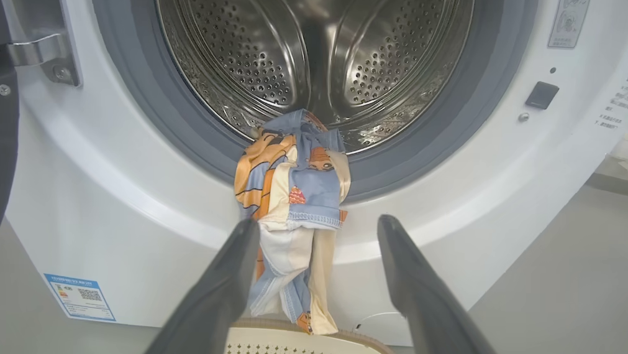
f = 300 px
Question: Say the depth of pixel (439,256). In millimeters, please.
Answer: about 346mm

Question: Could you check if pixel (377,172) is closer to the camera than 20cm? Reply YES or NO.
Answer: NO

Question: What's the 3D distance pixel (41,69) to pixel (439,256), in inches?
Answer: about 16.5in

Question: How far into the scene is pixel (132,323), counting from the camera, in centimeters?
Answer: about 44.2cm

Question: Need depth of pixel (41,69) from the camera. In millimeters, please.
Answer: about 244mm

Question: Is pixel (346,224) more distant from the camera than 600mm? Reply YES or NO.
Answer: NO

